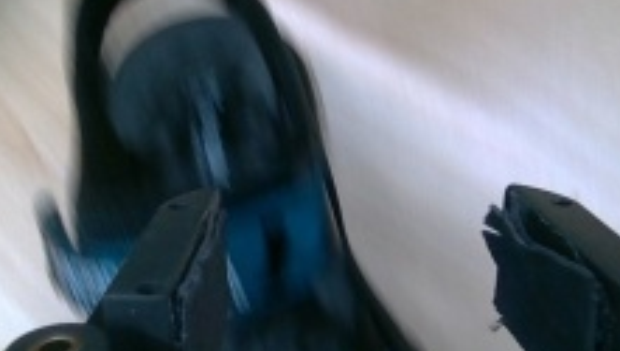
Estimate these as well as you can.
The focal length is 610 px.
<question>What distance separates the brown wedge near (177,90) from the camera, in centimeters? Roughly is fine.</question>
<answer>I can't spot any brown wedge.</answer>
<question>Any blurred sandal in view? Answer yes or no.</question>
<answer>Yes</answer>
